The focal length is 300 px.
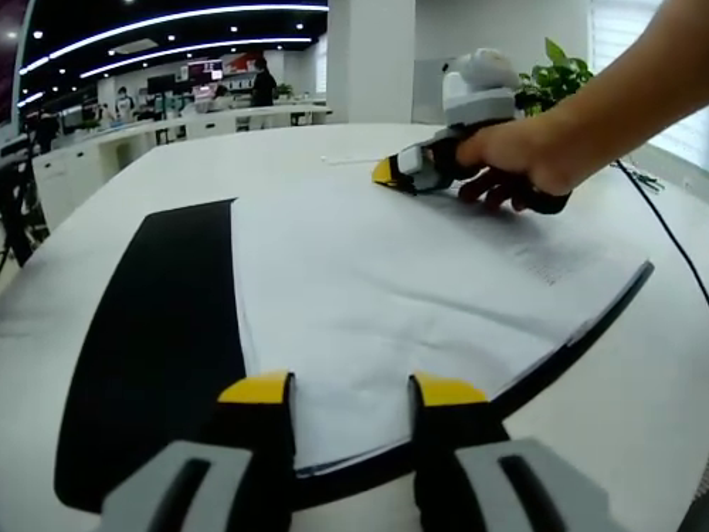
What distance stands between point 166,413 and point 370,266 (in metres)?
0.151

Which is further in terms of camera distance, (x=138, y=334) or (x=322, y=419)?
(x=138, y=334)

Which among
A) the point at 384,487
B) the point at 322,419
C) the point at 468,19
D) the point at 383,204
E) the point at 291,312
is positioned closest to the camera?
the point at 384,487

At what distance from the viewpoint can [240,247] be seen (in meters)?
0.225

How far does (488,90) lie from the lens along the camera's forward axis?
198 millimetres

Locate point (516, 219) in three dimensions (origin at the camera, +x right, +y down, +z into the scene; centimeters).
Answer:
(16.1, -4.4, 26.2)

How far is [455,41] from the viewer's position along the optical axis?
2566 mm

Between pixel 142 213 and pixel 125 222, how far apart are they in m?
0.027

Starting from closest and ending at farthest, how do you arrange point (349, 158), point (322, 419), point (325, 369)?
1. point (322, 419)
2. point (325, 369)
3. point (349, 158)

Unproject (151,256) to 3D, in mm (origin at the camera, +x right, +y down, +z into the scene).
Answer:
(-173, -5, 211)

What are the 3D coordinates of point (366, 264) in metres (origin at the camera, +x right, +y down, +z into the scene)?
(0.008, -0.001, 0.201)

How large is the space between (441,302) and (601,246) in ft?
0.662

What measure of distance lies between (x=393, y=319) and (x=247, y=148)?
1.962 ft

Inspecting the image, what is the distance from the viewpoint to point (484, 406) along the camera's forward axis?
0.082 metres

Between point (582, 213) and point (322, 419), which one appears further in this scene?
point (582, 213)

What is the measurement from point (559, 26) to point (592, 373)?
2972 millimetres

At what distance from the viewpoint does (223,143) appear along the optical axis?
68.4cm

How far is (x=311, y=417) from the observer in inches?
4.24

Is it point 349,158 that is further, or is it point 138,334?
point 349,158

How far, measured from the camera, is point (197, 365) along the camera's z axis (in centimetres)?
12.8

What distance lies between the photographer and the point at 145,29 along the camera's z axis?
9.986 ft

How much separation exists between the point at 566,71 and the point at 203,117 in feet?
8.095

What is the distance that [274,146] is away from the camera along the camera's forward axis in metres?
0.612
